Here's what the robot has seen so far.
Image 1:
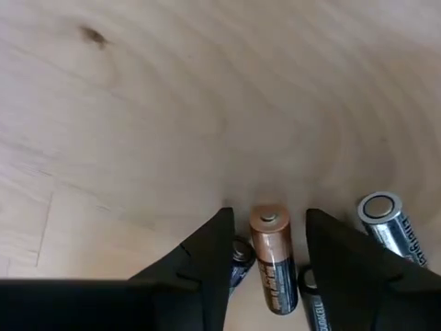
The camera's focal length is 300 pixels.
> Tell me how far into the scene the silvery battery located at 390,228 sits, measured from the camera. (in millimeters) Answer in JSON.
{"value_mm": 92}
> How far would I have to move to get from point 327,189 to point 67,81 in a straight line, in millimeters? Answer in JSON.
{"value_mm": 83}
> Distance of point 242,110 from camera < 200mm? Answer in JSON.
{"value": true}
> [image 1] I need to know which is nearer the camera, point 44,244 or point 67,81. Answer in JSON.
{"value": "point 67,81"}
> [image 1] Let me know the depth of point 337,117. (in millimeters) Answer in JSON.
{"value_mm": 82}
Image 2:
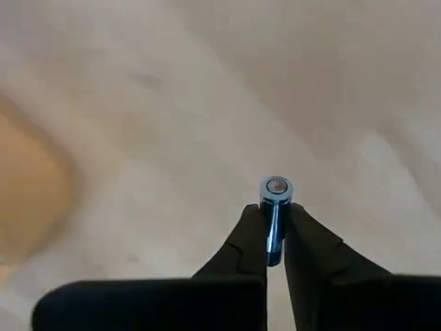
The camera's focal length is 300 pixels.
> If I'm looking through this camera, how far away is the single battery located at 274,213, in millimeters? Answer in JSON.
{"value_mm": 93}
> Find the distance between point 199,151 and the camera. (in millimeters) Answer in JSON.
{"value_mm": 190}
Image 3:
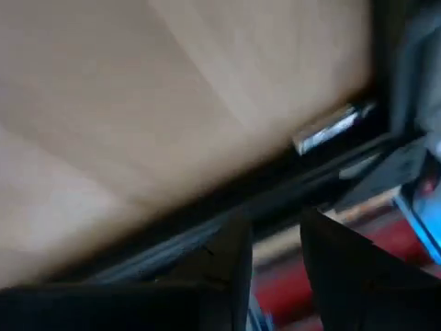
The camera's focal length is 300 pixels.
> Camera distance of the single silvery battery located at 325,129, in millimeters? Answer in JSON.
{"value_mm": 145}
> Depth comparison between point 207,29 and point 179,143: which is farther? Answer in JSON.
{"value": "point 179,143"}
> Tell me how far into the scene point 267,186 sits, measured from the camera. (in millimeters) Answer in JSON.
{"value_mm": 164}
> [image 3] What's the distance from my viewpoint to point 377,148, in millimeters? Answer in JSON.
{"value_mm": 148}
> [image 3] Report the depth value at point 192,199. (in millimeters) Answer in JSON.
{"value_mm": 174}
